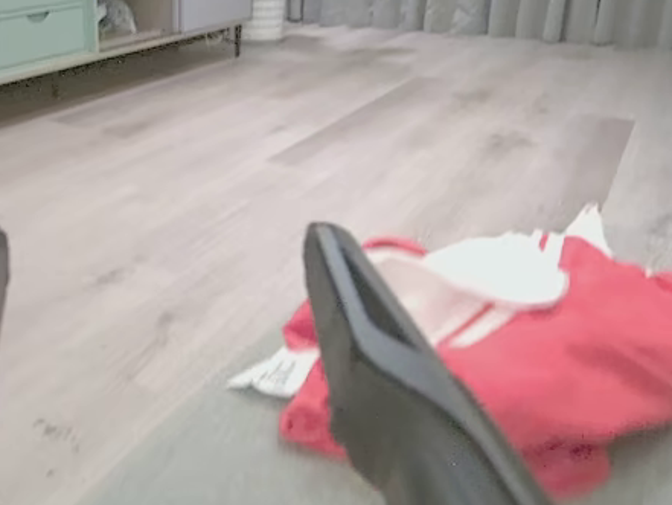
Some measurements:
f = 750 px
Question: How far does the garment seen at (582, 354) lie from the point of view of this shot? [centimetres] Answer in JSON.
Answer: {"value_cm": 32.5}

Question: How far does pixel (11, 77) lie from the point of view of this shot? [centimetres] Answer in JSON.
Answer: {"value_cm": 190.4}

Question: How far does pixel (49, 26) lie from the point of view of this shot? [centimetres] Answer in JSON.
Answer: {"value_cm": 201.9}

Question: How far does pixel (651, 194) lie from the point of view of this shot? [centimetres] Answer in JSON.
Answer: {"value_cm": 179.6}

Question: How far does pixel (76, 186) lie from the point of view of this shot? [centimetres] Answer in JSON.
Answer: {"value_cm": 162.4}

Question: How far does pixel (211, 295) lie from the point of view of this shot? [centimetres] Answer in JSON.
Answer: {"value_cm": 123.2}

